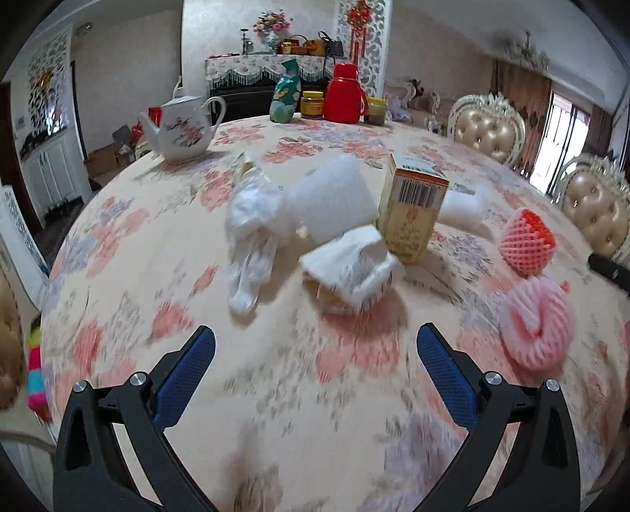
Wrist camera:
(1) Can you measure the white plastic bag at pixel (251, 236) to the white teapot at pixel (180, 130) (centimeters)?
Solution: 37.4 centimeters
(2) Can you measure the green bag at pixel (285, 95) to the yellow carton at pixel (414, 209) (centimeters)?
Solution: 71.9 centimeters
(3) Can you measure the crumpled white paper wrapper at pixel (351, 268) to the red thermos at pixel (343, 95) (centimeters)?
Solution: 80.9 centimeters
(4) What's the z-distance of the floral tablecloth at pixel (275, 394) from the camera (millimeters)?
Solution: 141 millimeters
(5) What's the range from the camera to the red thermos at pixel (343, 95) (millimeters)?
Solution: 719 millimeters
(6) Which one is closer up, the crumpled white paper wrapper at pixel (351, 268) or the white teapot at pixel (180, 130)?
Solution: the crumpled white paper wrapper
